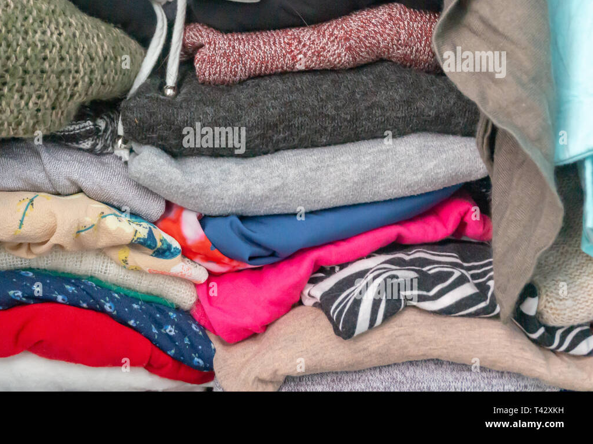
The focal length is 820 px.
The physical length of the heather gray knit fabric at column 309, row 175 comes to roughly 27.4 cm.
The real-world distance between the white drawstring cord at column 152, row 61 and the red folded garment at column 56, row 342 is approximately 23.8 cm.
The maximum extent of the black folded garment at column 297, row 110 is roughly 27.7 cm.
